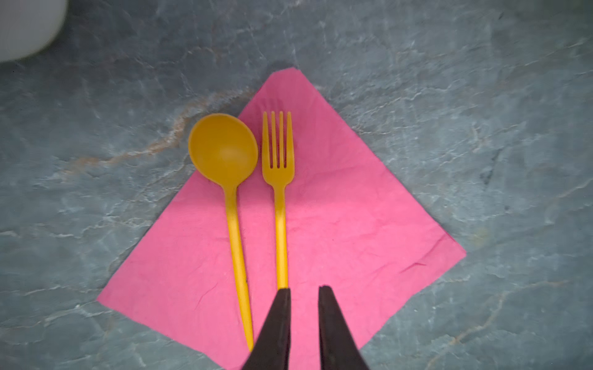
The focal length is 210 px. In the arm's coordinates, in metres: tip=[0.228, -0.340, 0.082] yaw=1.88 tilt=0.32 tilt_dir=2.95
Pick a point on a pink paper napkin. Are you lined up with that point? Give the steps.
Pink paper napkin: at (367, 244)
Spot straight below the gripper: (285, 240)
Gap right in the image ≈ 0.068 m
Gap up in the image ≈ -0.011 m
Image right, in the arm's axes = (cos(yaw), sin(yaw)) = (cos(1.88), sin(1.88)) = (-0.304, 0.953)
Image up, in the arm's axes = (-sin(yaw), cos(yaw)) = (-0.953, -0.304)
Move = gap right × image right + gap up × image up = 0.068 × (-0.304, 0.953) + (-0.011) × (-0.953, -0.304) = (-0.010, 0.068) m
Target = tip + move = (0.228, -0.340) + (-0.010, 0.068) = (0.218, -0.272) m
Distance to move = √((-0.010)² + 0.068²) = 0.069 m
Lined up (within 0.02 m)? 0.069 ≥ 0.02, so no
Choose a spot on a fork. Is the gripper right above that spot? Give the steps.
Fork: at (276, 166)
Spot straight below the gripper: (285, 240)
Gap right in the image ≈ -0.005 m
Gap up in the image ≈ 0.051 m
Image right, in the arm's axes = (cos(yaw), sin(yaw)) = (cos(1.88), sin(1.88)) = (-0.304, 0.953)
Image up, in the arm's axes = (-sin(yaw), cos(yaw)) = (-0.953, -0.304)
Move = gap right × image right + gap up × image up = -0.005 × (-0.304, 0.953) + 0.051 × (-0.953, -0.304) = (-0.047, -0.020) m
Target = tip + move = (0.228, -0.340) + (-0.047, -0.020) = (0.181, -0.360) m
Distance to move = √((-0.047)² + (-0.020)²) = 0.051 m
Lined up (within 0.02 m)? 0.051 ≥ 0.02, so no
